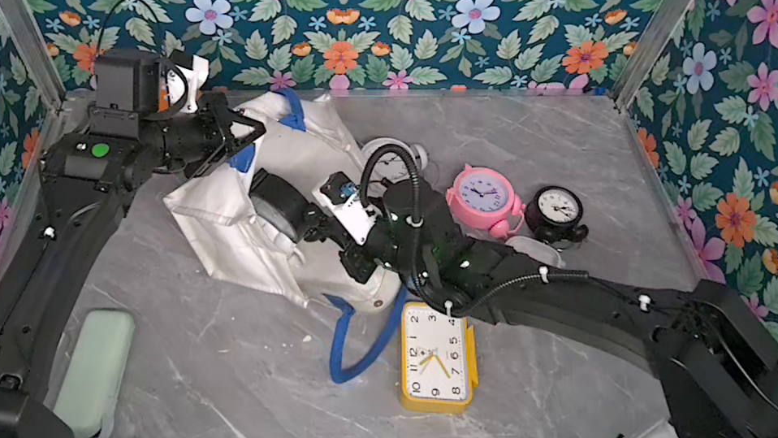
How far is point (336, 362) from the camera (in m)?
0.789
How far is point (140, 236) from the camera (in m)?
1.027
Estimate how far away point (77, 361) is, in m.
0.862
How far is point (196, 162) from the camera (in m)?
0.698
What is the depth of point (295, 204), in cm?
81.5
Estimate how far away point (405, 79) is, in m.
1.249
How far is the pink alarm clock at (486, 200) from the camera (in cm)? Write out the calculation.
Actual size ≈ 14.0 cm
Endpoints: (449, 184), (523, 215)
Apparent size = √((523 - 449)² + (215 - 184)²) = 80 px
Focal length ≈ 590 px
Depth = focal length × actual size / apparent size = 590 × 14.0 / 80 = 103.2 cm
